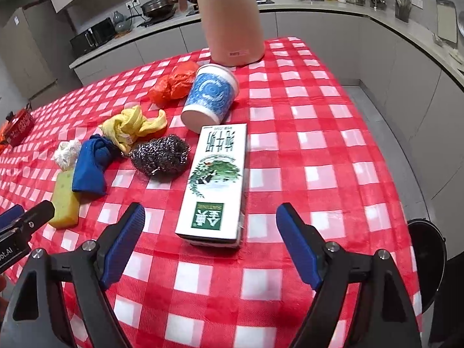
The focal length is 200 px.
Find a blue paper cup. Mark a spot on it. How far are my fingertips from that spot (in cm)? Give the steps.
Where the fingertips would meet: pixel (211, 206), depth ≈ 12.9 cm
Blue paper cup: pixel (213, 92), depth ≈ 25.1 cm
Forward = object depth - fingertip depth = 25.1 - 12.9 = 12.2 cm
Right of the fingertips ≈ 0.5 cm
Down from the fingertips ≈ -11.3 cm
Total distance = √(forward² + right² + down²) = √(12.2² + 0.5² + (-11.3)²) = 16.6 cm
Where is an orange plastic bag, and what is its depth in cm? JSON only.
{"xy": [174, 85], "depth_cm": 32.5}
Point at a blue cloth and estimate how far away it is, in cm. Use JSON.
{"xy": [97, 154], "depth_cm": 25.9}
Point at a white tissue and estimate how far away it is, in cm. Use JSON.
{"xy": [66, 154], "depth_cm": 27.5}
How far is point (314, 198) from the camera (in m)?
0.179
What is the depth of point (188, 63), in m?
0.339
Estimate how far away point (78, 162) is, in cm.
25.0
